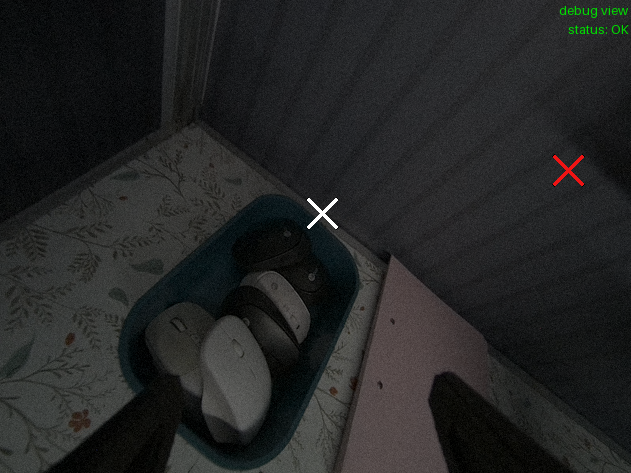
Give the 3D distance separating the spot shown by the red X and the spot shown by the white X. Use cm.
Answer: 32.5
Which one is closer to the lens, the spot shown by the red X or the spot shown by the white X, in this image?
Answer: spot shown by the red X
